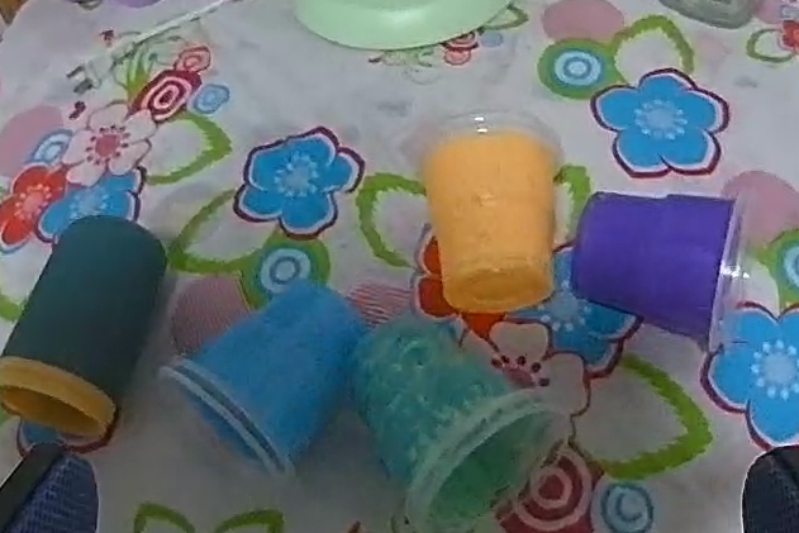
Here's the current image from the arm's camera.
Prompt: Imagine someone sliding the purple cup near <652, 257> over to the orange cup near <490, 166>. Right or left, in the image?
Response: left

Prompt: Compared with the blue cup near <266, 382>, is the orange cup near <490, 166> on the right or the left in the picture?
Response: right

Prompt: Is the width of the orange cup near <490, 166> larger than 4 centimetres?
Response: yes

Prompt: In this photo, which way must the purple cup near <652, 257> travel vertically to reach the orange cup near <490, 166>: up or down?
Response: up

